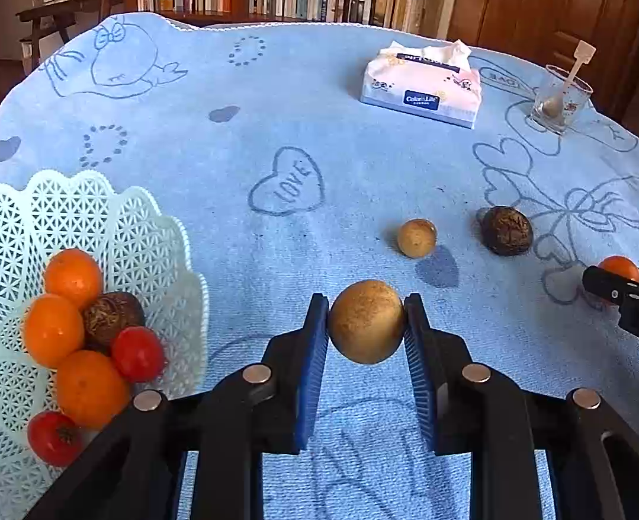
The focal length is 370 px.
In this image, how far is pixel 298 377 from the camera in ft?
0.270

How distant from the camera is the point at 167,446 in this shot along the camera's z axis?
0.066 m

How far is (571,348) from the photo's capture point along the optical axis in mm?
192

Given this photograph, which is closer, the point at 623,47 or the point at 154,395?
the point at 154,395

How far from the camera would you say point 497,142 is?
336 mm

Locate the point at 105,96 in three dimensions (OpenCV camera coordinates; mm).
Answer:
(-238, -164, 316)

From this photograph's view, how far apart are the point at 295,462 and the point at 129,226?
15.7 centimetres

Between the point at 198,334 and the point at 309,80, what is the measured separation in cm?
34.4

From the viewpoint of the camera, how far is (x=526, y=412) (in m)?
0.061

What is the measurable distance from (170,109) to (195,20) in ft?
4.811

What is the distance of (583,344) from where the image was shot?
0.193 m

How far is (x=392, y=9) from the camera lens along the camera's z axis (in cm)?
106.1

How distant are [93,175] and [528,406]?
24.2 centimetres

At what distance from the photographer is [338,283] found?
0.222 meters

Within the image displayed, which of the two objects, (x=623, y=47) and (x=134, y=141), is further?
(x=623, y=47)

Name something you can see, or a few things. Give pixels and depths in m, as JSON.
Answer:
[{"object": "tan round fruit", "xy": [366, 321], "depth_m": 0.107}, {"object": "small tan fruit", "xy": [416, 236], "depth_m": 0.225}, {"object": "dark fruit", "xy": [507, 230], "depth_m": 0.232}, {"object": "tissue pack", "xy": [424, 93], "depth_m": 0.336}, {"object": "table", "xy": [344, 134], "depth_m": 0.322}]

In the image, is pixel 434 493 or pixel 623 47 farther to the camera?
pixel 623 47

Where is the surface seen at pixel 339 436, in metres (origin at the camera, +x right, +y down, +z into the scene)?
(0.008, 0.086, 0.162)
